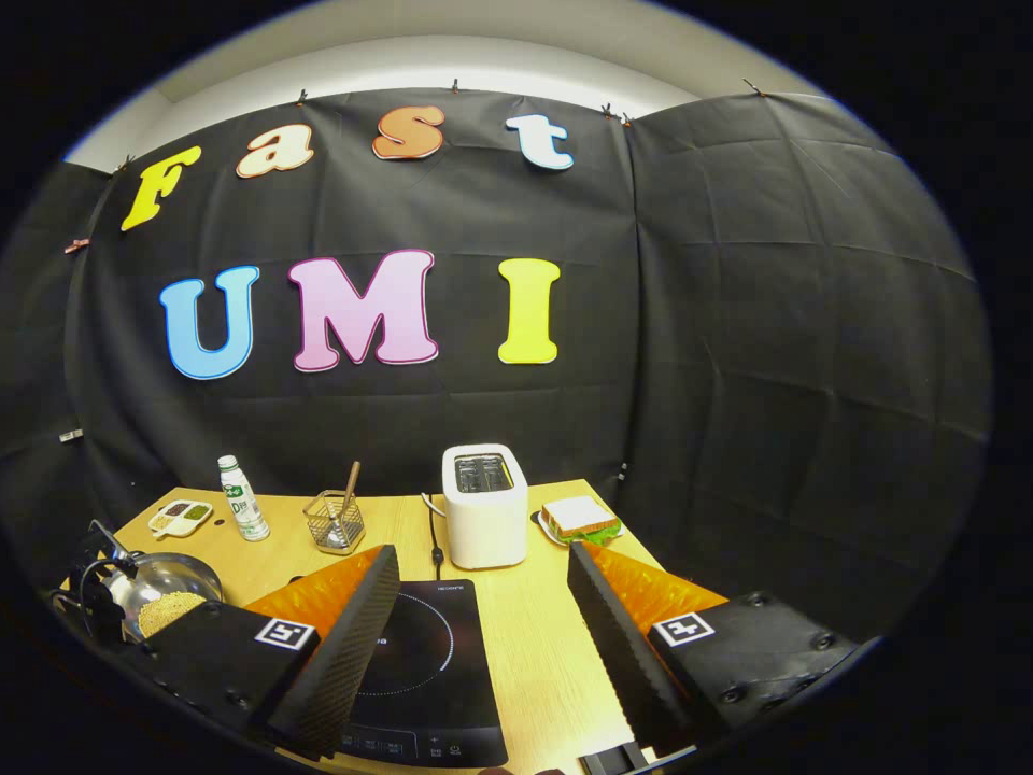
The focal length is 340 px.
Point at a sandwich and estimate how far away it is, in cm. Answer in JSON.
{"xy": [582, 519], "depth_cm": 56.6}
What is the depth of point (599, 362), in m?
1.019
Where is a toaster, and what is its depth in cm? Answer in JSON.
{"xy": [485, 505], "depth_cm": 47.9}
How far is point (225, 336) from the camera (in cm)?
74.7
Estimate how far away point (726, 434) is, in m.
0.774
